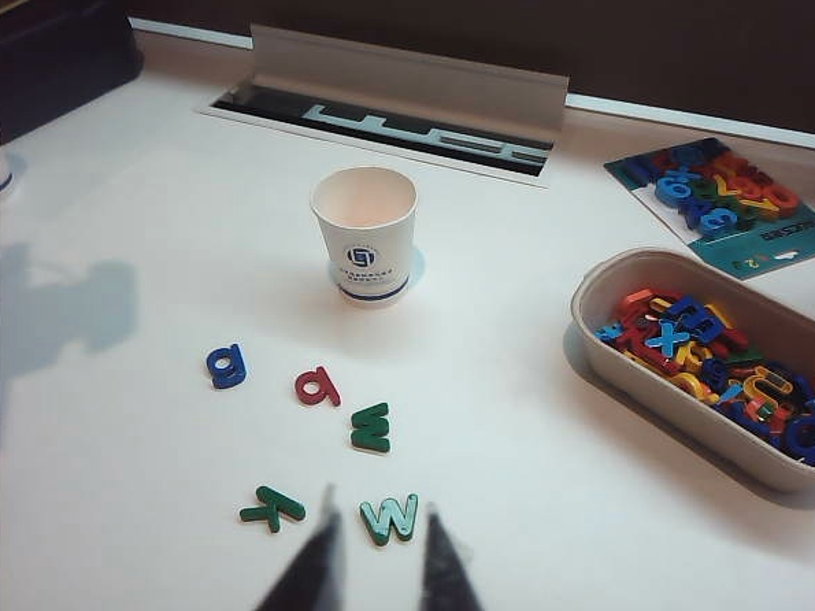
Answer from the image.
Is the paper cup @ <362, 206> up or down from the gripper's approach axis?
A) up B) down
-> B)
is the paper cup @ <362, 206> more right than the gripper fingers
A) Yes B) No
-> B)
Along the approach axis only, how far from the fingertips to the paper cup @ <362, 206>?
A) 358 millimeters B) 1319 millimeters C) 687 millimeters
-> A)
